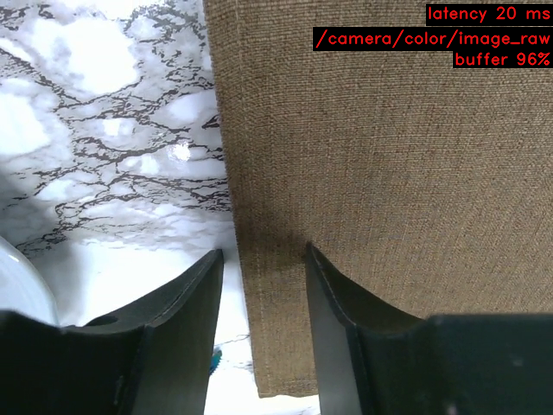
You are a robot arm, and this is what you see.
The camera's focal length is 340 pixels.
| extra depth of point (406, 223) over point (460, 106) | 29 millimeters |
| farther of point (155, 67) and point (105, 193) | Point (105, 193) |
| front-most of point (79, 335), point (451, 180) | Point (79, 335) |
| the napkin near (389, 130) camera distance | 118 millimeters |
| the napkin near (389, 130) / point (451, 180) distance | 36 millimeters |
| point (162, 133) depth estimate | 117 millimeters |
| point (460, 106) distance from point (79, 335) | 124 millimeters |
